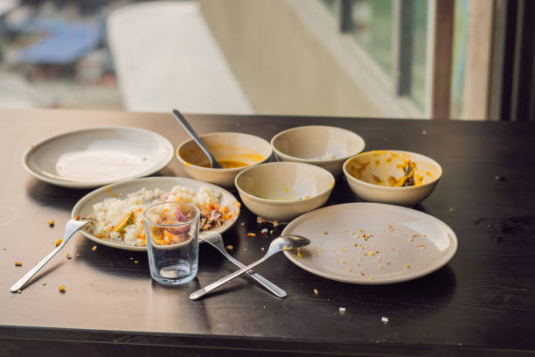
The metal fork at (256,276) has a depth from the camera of 1.17 m.
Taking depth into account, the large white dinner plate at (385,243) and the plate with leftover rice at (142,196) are 0.36 m apart.
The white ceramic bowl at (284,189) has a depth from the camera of 1.37 m.
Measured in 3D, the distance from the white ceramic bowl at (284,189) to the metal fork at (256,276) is 0.23 m.
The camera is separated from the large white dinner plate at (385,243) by 1.25 m.
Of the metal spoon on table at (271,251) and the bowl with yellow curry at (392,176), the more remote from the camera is the bowl with yellow curry.
